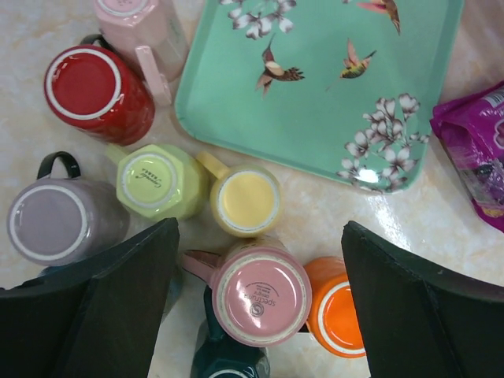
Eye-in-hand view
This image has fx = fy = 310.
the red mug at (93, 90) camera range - 29 centimeters.
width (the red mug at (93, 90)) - 8 centimeters.
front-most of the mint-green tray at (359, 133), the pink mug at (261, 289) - The pink mug.
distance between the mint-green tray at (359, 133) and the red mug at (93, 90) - 30 centimeters.
